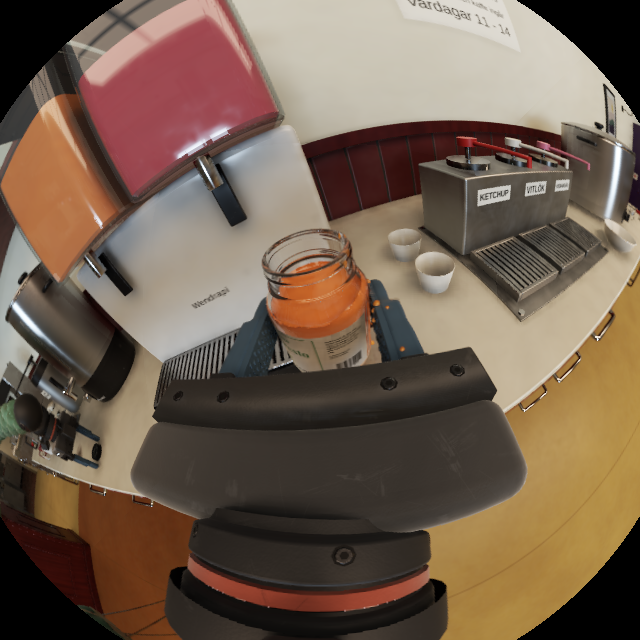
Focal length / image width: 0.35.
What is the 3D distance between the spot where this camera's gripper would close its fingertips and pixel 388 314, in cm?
5.7

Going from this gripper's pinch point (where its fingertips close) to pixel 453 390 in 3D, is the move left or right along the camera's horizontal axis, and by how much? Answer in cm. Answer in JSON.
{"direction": "right", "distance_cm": 3.4}

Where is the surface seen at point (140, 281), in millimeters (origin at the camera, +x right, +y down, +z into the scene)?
(-263, -56, 256)

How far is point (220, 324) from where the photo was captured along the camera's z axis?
1.141 feet

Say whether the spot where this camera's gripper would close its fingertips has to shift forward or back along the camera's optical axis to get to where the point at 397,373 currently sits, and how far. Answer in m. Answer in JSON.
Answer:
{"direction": "back", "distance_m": 0.092}

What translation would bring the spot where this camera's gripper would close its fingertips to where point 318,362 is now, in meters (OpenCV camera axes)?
(-0.002, 0.038, -0.023)

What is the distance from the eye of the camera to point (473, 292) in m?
0.31

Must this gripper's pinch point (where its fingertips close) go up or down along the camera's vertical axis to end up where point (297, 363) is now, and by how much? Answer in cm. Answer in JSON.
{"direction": "down", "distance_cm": 4.1}

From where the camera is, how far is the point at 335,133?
1.467 feet

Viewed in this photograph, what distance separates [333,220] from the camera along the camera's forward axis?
618 mm

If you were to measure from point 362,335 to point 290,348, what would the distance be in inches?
1.66

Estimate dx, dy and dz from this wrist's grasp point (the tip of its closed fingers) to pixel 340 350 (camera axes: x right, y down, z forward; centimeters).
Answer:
(1.0, 3.0, -2.9)

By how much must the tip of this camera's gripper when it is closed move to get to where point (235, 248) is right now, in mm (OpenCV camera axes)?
(-110, -79, 116)

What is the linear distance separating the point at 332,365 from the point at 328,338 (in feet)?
0.09

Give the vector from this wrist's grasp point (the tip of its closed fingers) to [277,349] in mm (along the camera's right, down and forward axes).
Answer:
(-59, 53, 150)

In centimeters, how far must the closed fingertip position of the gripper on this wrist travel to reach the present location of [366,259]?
32.5

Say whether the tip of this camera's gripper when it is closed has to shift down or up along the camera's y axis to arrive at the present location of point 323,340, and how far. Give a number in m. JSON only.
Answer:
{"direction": "down", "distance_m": 0.023}

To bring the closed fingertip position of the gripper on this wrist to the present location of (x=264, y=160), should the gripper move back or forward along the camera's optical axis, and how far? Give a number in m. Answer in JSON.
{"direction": "forward", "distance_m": 0.049}

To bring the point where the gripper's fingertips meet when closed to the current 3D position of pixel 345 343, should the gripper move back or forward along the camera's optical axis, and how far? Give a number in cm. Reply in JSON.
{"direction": "back", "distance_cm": 3.2}

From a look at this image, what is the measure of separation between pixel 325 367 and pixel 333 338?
0.091 ft
